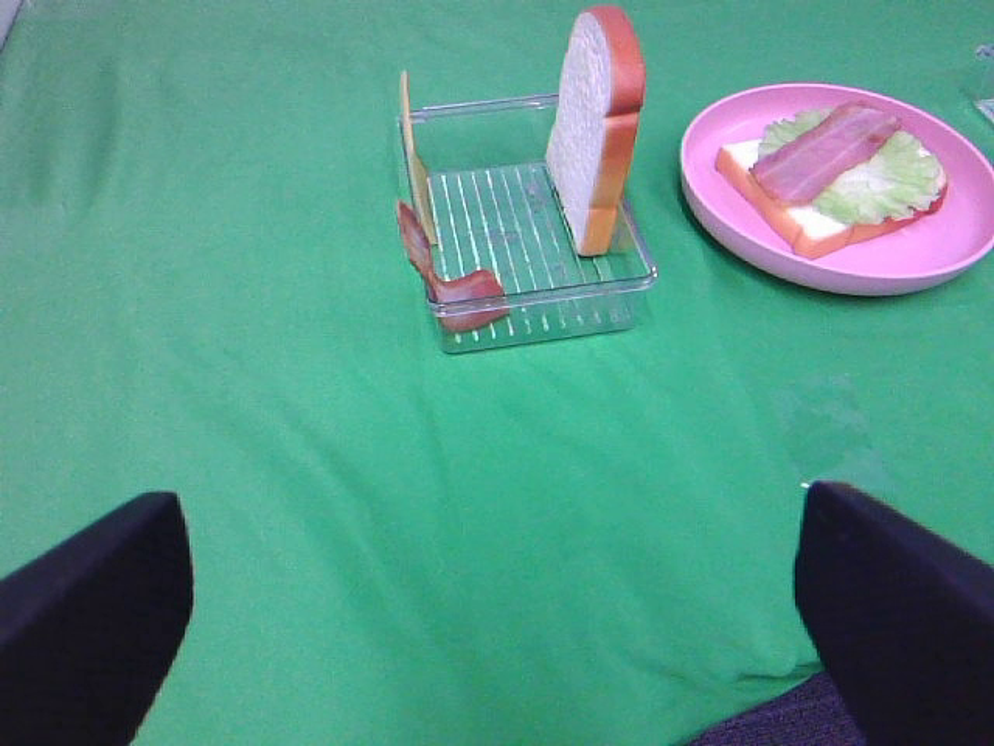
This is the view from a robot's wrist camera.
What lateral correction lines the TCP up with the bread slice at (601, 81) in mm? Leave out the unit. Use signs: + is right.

67

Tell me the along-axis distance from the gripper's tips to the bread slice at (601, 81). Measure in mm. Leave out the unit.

365

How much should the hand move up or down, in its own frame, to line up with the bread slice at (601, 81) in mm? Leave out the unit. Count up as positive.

54

